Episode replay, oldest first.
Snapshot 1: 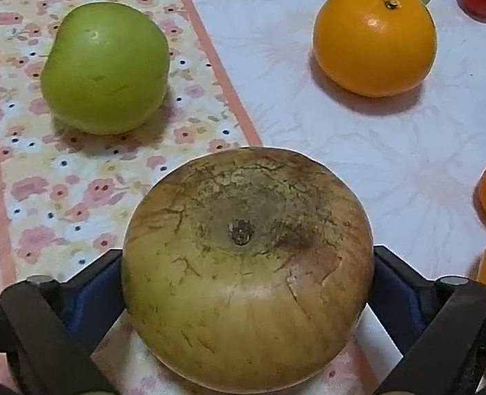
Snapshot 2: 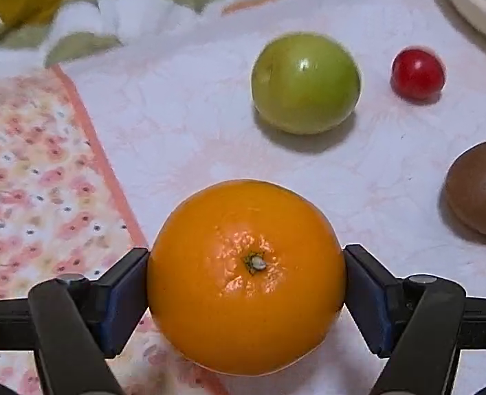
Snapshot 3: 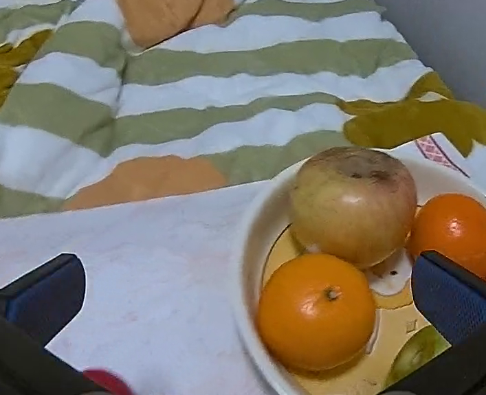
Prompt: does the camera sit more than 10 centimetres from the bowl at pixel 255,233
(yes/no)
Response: yes

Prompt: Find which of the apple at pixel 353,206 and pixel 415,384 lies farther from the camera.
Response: Between the apple at pixel 353,206 and pixel 415,384, the one lying at greater depth is the apple at pixel 353,206.

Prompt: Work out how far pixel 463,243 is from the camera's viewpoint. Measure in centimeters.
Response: Pixel 463,243 lies at roughly 28 centimetres from the camera.

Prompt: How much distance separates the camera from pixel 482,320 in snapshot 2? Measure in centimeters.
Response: The camera sees pixel 482,320 in snapshot 2 at a depth of 10 centimetres.

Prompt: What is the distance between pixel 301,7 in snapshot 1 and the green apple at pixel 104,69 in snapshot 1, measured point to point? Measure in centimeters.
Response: distance from pixel 301,7 in snapshot 1 to the green apple at pixel 104,69 in snapshot 1 is roughly 14 centimetres

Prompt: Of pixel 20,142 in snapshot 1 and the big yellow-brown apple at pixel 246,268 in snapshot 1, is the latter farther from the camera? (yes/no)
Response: no

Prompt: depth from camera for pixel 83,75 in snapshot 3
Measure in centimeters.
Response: The z-distance from the camera to pixel 83,75 in snapshot 3 is 62 centimetres.

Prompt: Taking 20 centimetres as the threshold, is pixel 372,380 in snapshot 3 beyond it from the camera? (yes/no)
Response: yes

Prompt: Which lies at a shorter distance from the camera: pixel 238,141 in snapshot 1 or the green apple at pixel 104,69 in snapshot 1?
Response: Depth-wise, of pixel 238,141 in snapshot 1 and the green apple at pixel 104,69 in snapshot 1, the nearer is the green apple at pixel 104,69 in snapshot 1.

